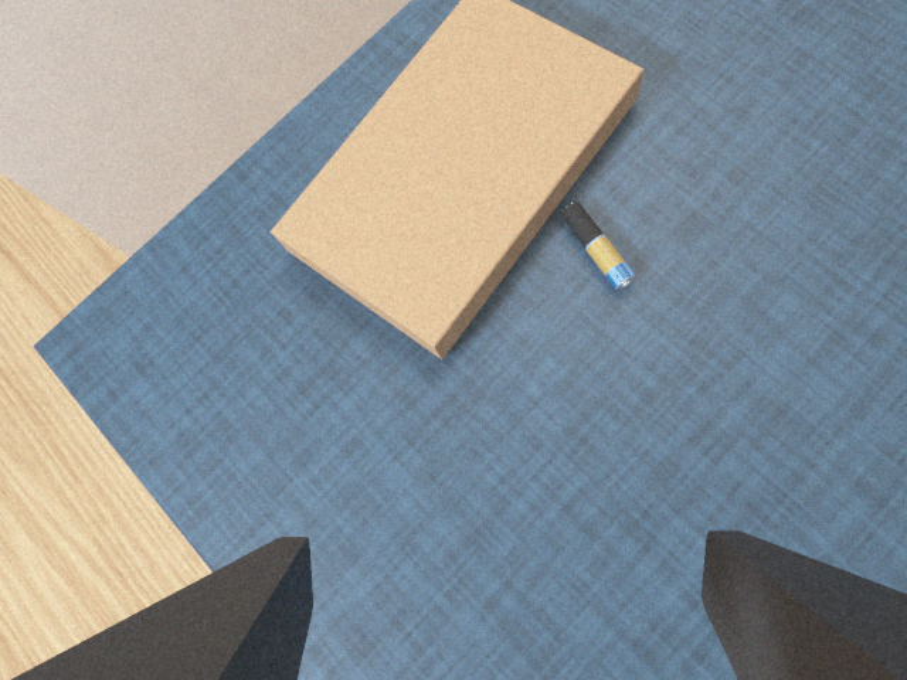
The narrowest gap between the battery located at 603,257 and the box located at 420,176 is 0.5 centimeters.
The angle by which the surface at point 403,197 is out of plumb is 90°.
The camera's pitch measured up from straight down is 17°.
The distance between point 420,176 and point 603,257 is 9.0 centimeters.
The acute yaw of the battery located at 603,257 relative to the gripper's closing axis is 60°.
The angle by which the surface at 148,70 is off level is 90°.
